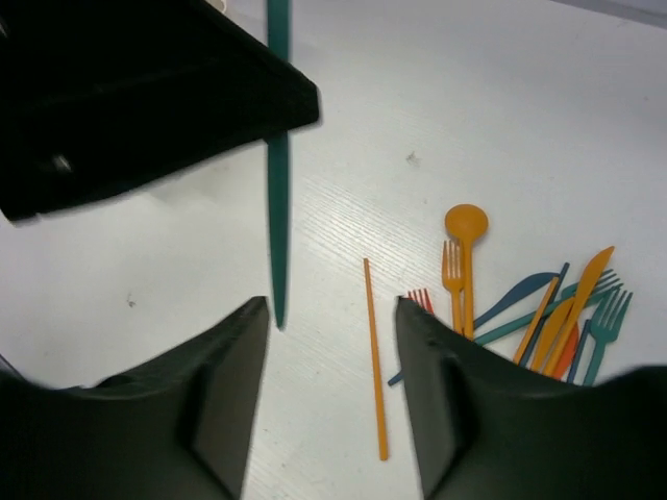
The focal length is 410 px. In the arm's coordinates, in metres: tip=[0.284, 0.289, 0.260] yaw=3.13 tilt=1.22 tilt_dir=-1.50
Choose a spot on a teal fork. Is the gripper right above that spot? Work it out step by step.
Teal fork: at (610, 313)
Going straight down, the gripper lands at: (389, 363)
Offset right in the picture ≈ 0.195 m
Offset up in the picture ≈ 0.039 m
Picture right, in the arm's axes = (cos(yaw), sin(yaw)) = (cos(3.13), sin(3.13)) = (-1.000, 0.012)
Picture up, in the arm's axes = (-sin(yaw), cos(yaw)) = (-0.012, -1.000)
Move = offset right · picture right + offset up · picture up = 0.195 · (-1.000, 0.012) + 0.039 · (-0.012, -1.000) = (-0.195, -0.037) m
Goal = tip + move = (0.284, 0.289) + (-0.195, -0.037) = (0.089, 0.252) m
Distance to move = √((-0.195)² + (-0.037)²) = 0.198 m
Lined up (within 0.02 m)? 0.198 ≥ 0.02, so no
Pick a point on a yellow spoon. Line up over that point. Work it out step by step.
Yellow spoon: at (466, 221)
Going straight down, the gripper lands at: (389, 363)
Offset right in the picture ≈ 0.082 m
Offset up in the picture ≈ 0.134 m
Picture right, in the arm's axes = (cos(yaw), sin(yaw)) = (cos(3.13), sin(3.13)) = (-1.000, 0.012)
Picture up, in the arm's axes = (-sin(yaw), cos(yaw)) = (-0.012, -1.000)
Move = offset right · picture right + offset up · picture up = 0.082 · (-1.000, 0.012) + 0.134 · (-0.012, -1.000) = (-0.084, -0.133) m
Goal = tip + move = (0.284, 0.289) + (-0.084, -0.133) = (0.200, 0.156) m
Distance to move = √((-0.084)² + (-0.133)²) = 0.157 m
Lined up already (within 0.02 m)? 0.157 ≥ 0.02, so no
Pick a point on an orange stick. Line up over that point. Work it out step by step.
Orange stick: at (367, 265)
Going straight down, the gripper lands at: (389, 363)
Offset right in the picture ≈ -0.018 m
Offset up in the picture ≈ 0.097 m
Picture right, in the arm's axes = (cos(yaw), sin(yaw)) = (cos(3.13), sin(3.13)) = (-1.000, 0.012)
Picture up, in the arm's axes = (-sin(yaw), cos(yaw)) = (-0.012, -1.000)
Move = offset right · picture right + offset up · picture up = -0.018 · (-1.000, 0.012) + 0.097 · (-0.012, -1.000) = (0.017, -0.097) m
Goal = tip + move = (0.284, 0.289) + (0.017, -0.097) = (0.301, 0.192) m
Distance to move = √(0.017² + (-0.097)²) = 0.098 m
Lined up already (within 0.02 m)? 0.098 ≥ 0.02, so no
